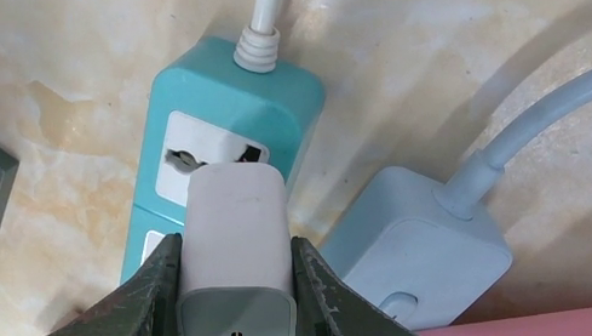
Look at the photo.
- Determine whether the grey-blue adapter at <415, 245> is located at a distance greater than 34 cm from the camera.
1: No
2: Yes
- 1
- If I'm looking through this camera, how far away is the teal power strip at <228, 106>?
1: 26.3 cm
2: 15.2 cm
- 2
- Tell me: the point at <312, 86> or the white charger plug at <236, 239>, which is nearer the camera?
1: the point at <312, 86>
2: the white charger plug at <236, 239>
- 2
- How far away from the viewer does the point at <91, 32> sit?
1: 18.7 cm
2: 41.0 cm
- 1
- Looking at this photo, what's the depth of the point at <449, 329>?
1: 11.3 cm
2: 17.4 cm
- 2
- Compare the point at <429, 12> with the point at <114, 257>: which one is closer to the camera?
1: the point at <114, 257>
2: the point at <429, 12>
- 2
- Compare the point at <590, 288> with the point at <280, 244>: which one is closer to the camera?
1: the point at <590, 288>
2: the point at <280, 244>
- 2
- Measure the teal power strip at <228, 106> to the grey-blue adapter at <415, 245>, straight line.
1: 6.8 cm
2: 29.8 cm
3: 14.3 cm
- 1
